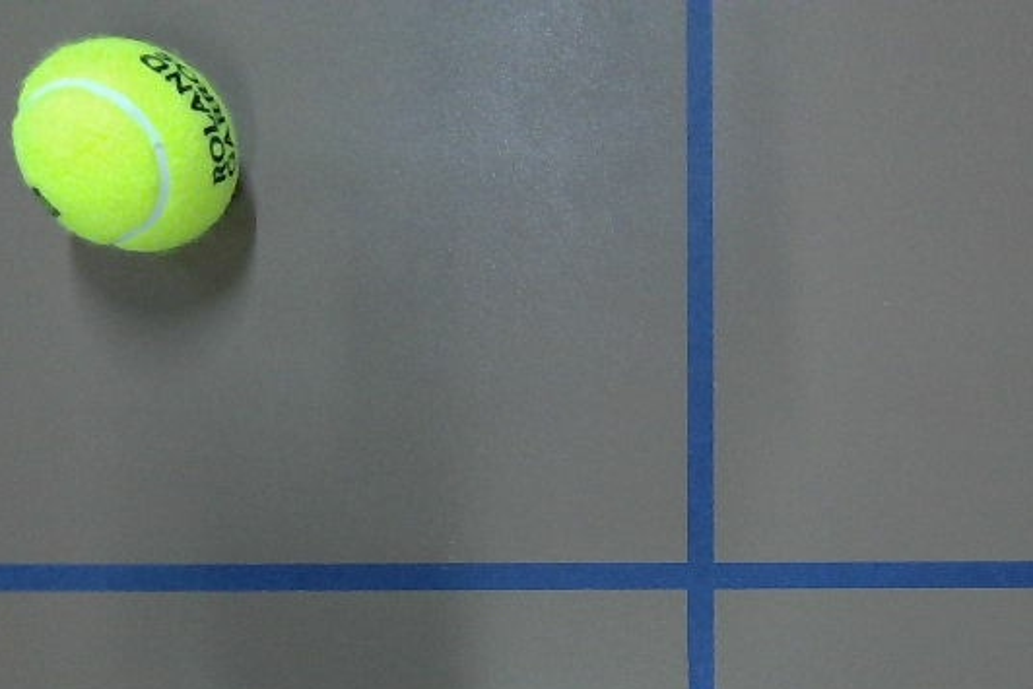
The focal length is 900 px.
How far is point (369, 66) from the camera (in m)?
0.341
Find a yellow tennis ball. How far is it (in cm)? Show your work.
Pixel: (121, 131)
Endpoints: (103, 244), (150, 45)
Span in pixels = √((150 − 103)² + (244 − 45)²) = 204 px
Physical span ≈ 6.5 cm
Depth = focal length × physical span / span in pixels = 900 × 6.5 / 204 = 28.7 cm
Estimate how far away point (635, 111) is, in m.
0.345
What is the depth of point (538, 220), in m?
0.342
